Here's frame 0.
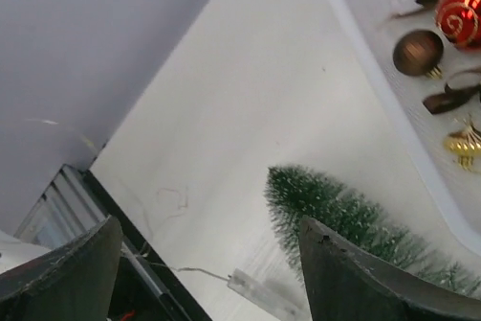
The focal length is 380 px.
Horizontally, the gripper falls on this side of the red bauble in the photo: left
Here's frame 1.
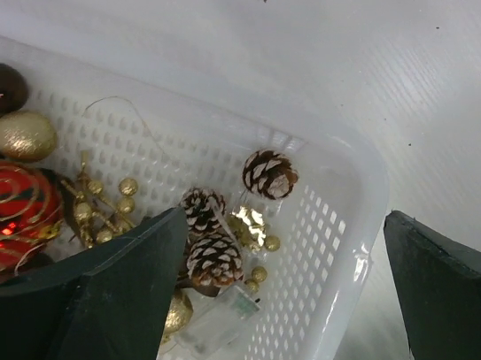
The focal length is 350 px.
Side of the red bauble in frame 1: left.
